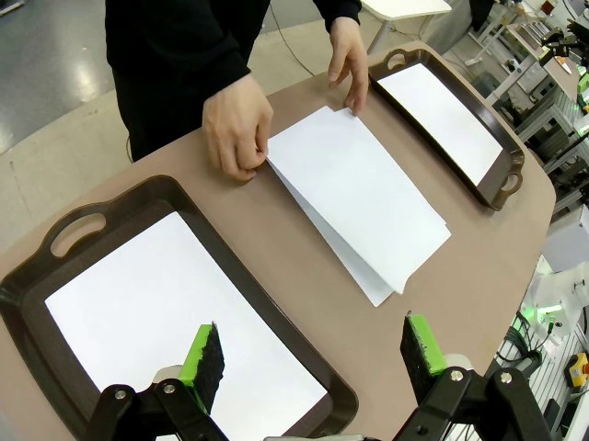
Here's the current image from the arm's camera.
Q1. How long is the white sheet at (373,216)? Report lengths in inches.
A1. 11.9

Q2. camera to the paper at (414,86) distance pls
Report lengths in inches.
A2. 26.4

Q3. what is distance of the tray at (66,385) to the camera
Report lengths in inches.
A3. 11.3

